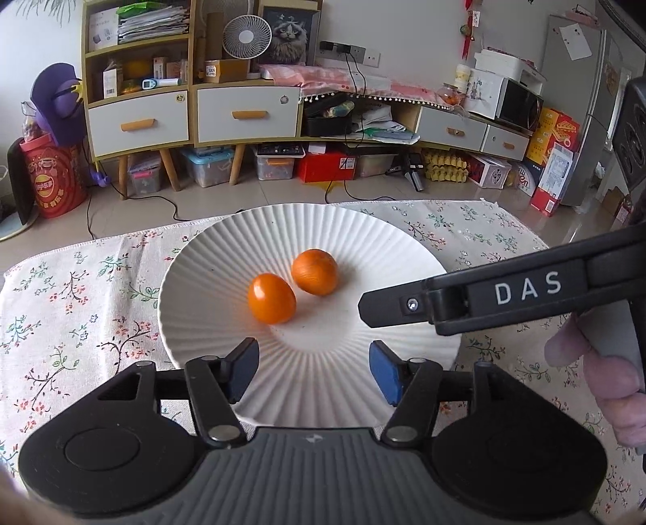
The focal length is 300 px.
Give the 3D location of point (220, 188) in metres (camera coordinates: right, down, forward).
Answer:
(-0.357, -0.335, 1.081)

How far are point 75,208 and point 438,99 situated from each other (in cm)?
162.1

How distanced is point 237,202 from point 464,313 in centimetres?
101.7

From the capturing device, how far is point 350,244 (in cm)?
26.7

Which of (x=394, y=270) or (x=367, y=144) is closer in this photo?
(x=394, y=270)

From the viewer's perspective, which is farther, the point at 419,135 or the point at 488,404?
the point at 419,135

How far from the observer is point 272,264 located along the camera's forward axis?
0.251 metres

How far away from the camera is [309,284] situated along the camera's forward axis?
0.743ft

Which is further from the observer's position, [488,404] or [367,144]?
[367,144]

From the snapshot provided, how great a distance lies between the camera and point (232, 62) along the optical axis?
0.806m

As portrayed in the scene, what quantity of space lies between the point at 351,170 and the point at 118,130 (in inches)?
36.65

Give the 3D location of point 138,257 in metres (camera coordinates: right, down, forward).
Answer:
(-0.175, -0.018, 0.264)

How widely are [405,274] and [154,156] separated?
107.6 cm

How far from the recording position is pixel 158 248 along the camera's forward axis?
27.9 cm

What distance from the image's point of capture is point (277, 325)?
0.217 m

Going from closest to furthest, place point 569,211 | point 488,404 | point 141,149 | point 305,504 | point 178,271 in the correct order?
point 305,504 < point 488,404 < point 178,271 < point 141,149 < point 569,211

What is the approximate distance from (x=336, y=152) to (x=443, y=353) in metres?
1.130

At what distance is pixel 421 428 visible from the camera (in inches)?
2.38

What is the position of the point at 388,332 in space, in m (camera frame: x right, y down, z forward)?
(0.053, 0.040, 0.207)

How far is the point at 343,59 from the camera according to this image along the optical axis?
3.575ft

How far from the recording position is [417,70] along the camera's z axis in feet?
3.959

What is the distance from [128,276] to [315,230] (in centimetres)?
18.1

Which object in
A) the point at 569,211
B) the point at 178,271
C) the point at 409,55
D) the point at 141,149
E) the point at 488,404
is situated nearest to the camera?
the point at 488,404
